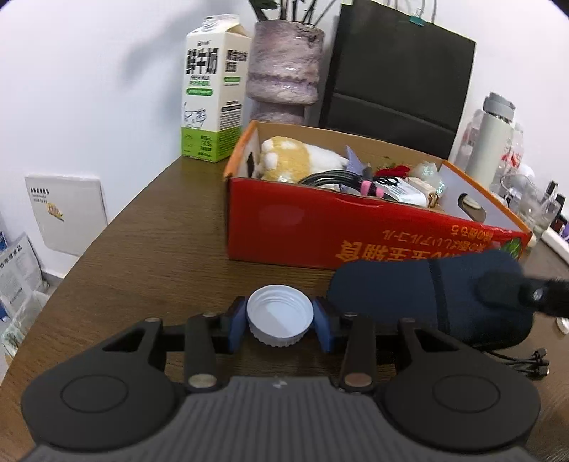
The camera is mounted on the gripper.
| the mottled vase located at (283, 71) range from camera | 14.4 inches |
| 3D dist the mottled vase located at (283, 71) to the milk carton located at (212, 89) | 4.9 inches |
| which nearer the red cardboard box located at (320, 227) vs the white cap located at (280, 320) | the white cap |
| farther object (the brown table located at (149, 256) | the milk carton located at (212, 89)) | the milk carton |
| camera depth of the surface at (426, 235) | 7.5 inches |
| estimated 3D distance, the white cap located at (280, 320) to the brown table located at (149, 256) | 5.0 inches |
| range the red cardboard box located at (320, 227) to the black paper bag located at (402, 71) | 14.9 inches |
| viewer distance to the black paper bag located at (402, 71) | 14.3 inches |
